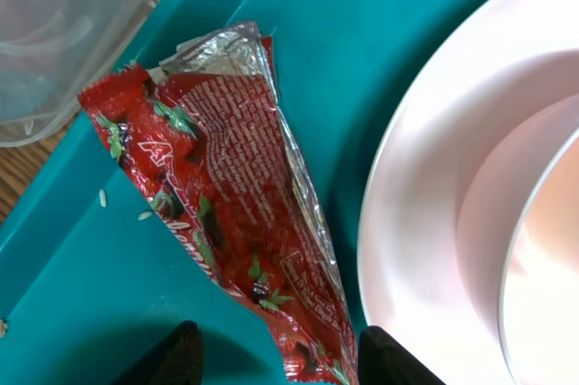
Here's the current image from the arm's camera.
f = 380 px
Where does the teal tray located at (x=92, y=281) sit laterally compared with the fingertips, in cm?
7.2cm left

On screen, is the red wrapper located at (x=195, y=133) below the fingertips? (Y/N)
N

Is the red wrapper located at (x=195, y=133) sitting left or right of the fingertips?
Left

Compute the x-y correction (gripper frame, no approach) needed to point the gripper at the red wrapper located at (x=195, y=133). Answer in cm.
2.3cm left; 4.5cm up

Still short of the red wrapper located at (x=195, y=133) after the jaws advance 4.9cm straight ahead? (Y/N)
N

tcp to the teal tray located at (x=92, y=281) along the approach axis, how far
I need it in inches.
1.8in

